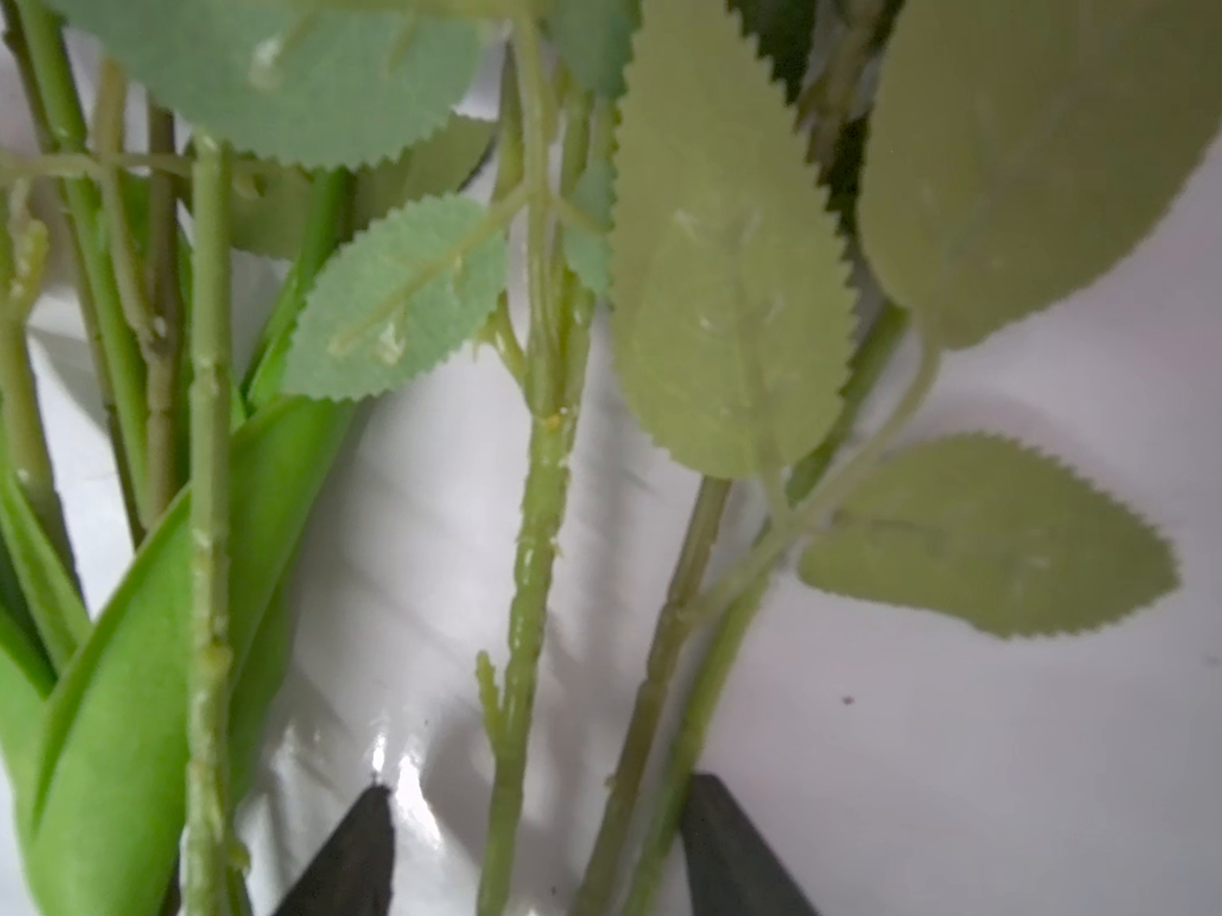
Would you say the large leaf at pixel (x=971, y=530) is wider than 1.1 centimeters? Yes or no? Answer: yes
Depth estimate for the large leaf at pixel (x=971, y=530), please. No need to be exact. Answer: around 8 centimeters
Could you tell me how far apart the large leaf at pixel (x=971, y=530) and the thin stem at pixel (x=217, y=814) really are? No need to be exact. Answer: around 11 centimeters
